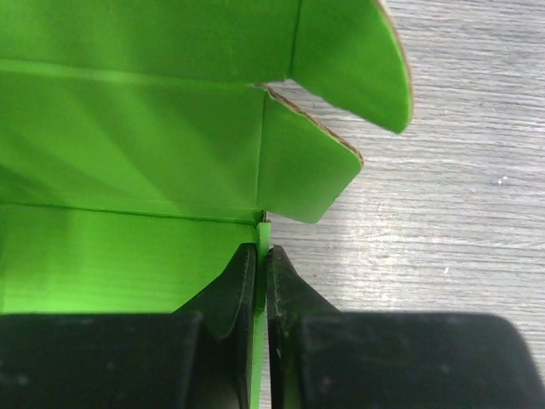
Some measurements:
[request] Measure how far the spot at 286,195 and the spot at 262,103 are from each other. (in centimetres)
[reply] around 4.0cm
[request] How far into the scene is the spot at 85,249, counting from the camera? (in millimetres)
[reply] around 152mm
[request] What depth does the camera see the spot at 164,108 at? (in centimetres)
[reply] around 9.5cm
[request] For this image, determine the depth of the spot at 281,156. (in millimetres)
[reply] around 109mm
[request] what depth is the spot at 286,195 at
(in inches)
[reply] around 4.9in
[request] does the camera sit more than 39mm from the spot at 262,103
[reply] yes
